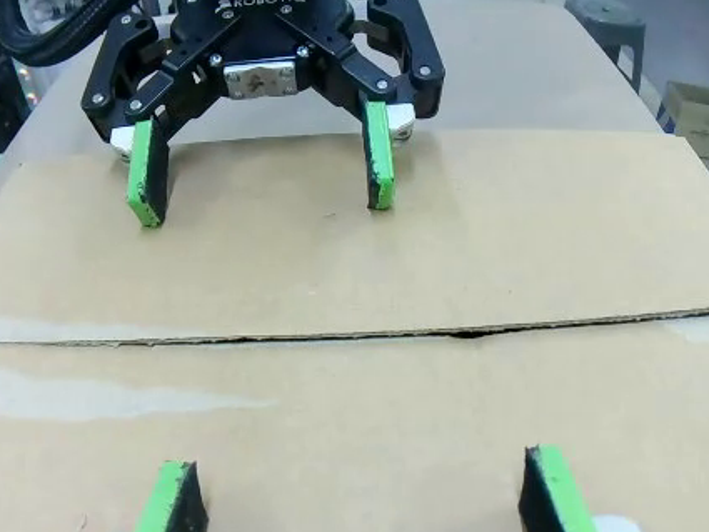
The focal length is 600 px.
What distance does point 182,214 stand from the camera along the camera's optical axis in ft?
0.780

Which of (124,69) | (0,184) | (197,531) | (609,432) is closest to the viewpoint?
(197,531)

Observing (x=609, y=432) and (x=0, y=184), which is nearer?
(x=609, y=432)

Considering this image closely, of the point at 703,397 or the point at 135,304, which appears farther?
the point at 135,304

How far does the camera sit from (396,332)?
193mm

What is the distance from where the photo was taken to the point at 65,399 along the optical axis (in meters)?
0.175

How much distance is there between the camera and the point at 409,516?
0.471 ft

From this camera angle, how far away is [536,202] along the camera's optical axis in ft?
0.779

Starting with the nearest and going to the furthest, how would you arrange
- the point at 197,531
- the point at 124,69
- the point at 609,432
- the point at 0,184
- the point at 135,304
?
the point at 197,531 → the point at 609,432 → the point at 135,304 → the point at 124,69 → the point at 0,184

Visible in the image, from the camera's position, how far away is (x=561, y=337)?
7.45 inches

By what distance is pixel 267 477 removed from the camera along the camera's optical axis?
157 mm

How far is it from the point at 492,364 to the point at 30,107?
221.2 centimetres

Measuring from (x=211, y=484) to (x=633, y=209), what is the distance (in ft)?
0.639

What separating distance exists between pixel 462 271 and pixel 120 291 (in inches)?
4.87

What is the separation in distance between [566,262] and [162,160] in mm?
163

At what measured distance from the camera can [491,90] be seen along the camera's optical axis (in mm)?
519

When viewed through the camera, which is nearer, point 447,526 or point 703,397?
point 447,526

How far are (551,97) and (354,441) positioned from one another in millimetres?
440

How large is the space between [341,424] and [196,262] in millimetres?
87

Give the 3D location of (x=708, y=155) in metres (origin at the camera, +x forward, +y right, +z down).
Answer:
(1.941, 1.303, -0.418)

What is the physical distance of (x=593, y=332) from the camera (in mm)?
190

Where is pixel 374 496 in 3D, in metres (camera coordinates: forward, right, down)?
(0.152, 0.006, 0.061)

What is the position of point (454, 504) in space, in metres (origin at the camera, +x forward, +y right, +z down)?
(0.143, 0.026, 0.060)
